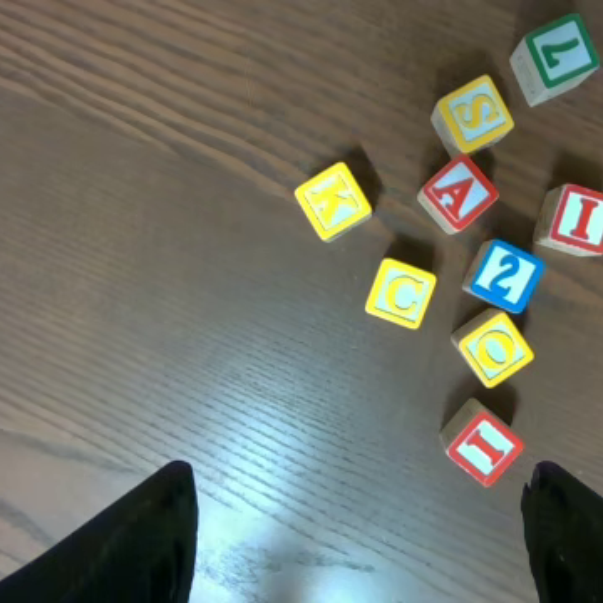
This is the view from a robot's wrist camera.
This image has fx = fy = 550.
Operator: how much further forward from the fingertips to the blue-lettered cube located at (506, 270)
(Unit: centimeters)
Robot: 18.4 cm
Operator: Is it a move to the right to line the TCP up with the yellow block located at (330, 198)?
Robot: No
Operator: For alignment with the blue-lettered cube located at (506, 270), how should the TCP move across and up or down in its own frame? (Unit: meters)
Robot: 0.077 m right; 0.035 m down
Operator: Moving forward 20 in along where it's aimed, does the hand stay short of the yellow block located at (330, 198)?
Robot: No
